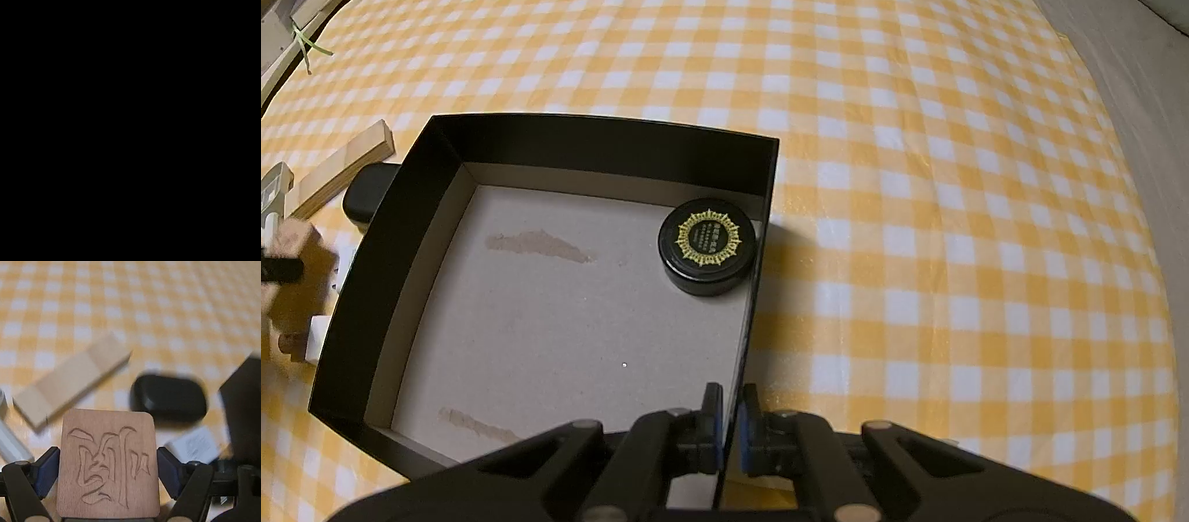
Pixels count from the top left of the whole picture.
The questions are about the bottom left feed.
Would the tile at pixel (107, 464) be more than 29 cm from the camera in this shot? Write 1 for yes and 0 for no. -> 0
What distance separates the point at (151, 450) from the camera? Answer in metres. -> I'd estimate 0.13 m.
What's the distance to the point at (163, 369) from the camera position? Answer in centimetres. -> Somewhere near 28 cm.
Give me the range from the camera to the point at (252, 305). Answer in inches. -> Approximately 16 in.
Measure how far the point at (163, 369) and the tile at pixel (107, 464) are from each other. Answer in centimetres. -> Somewhere around 18 cm.
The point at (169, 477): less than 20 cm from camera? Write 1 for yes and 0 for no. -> 1
